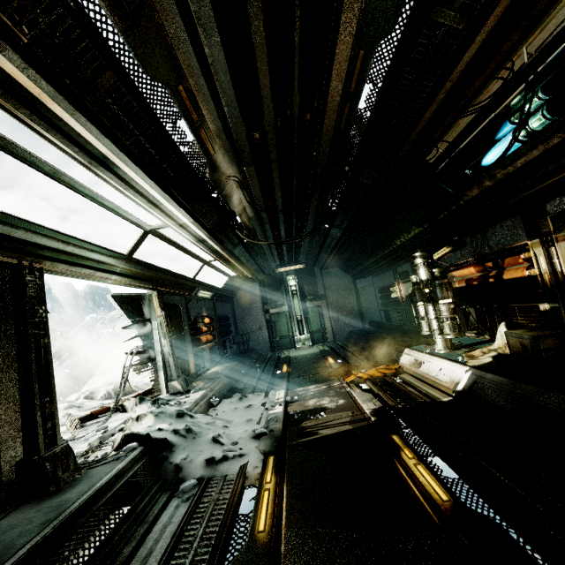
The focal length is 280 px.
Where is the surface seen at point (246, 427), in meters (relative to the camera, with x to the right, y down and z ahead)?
(-0.65, 2.65, 5.16)

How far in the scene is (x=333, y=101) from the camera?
12.8ft

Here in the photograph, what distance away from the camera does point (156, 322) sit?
714 centimetres

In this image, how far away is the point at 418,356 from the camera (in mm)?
6980

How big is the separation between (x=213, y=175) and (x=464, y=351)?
626 centimetres

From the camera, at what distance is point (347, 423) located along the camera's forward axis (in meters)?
4.70

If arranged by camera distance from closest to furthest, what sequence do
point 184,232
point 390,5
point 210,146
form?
point 390,5 → point 210,146 → point 184,232

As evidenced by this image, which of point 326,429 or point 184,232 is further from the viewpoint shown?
point 184,232

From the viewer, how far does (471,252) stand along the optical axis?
23.5ft

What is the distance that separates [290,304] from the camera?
15945mm

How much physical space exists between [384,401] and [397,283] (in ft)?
25.7

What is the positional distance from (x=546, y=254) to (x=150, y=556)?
23.8 feet

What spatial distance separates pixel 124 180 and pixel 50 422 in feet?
10.5

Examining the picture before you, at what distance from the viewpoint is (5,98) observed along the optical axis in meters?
2.29

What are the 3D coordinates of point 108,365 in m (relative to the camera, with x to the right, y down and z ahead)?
(-10.79, 5.16, 17.48)

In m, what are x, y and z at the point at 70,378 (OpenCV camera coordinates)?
(-12.61, 5.69, 16.78)

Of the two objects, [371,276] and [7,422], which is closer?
[7,422]

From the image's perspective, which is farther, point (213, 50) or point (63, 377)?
point (63, 377)

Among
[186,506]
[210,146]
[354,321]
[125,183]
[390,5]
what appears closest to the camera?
[390,5]

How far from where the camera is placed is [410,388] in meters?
5.81

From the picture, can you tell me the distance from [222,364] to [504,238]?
32.5 feet

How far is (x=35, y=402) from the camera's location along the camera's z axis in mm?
3322

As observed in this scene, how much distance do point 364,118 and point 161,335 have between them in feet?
20.7
